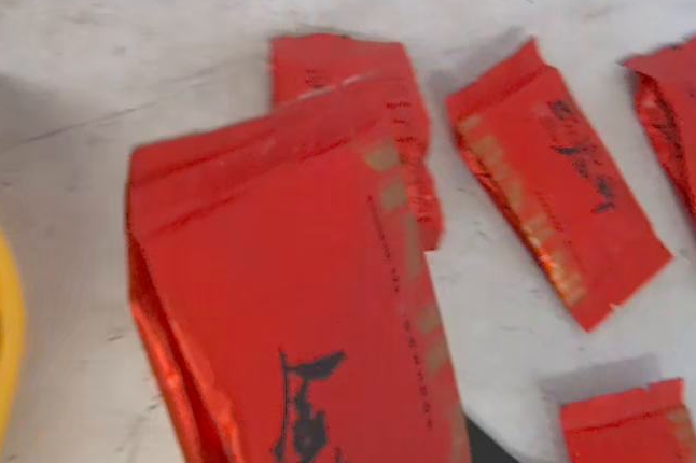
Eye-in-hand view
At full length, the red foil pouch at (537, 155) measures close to 10.3 cm.
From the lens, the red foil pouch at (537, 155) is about 29.6 cm away.
